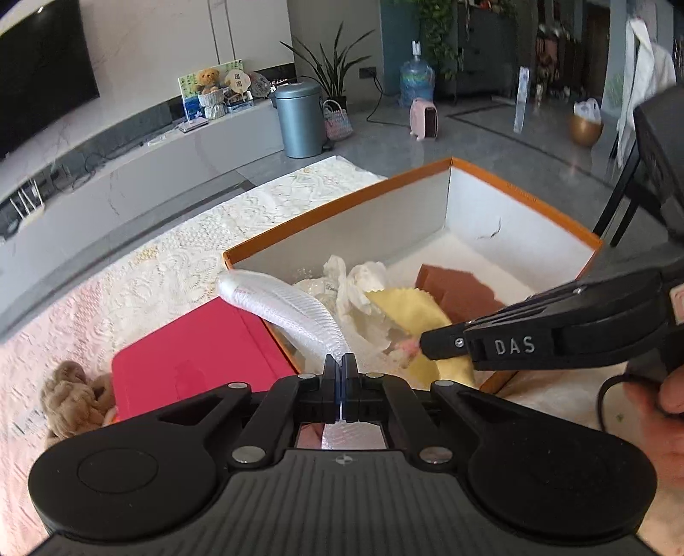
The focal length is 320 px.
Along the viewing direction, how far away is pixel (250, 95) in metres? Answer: around 1.49 meters
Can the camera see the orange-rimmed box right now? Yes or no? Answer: yes
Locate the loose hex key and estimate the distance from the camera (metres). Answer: I don't see any loose hex key in this image.
